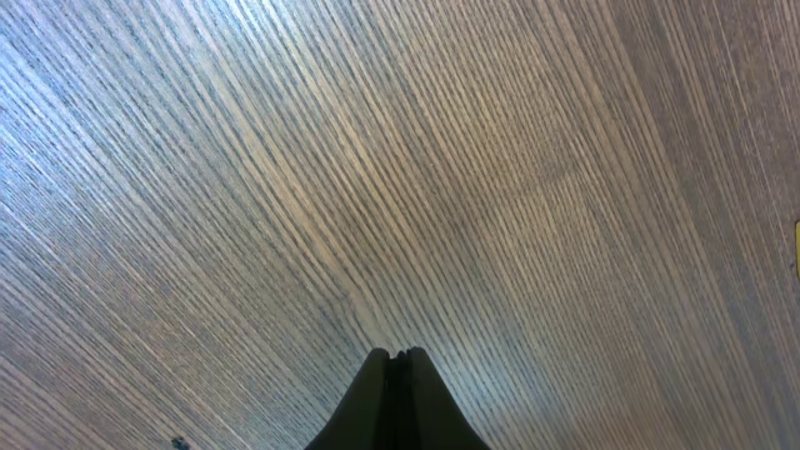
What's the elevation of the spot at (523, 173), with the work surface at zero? Its height is 0 cm.
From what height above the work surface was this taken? The camera is at 13 cm.
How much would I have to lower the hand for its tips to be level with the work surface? I'd estimate 5 cm.
